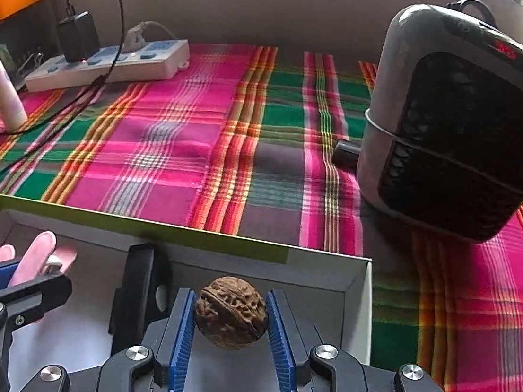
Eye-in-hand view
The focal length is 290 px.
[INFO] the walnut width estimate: 1.1 in
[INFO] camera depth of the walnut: 4.2 in
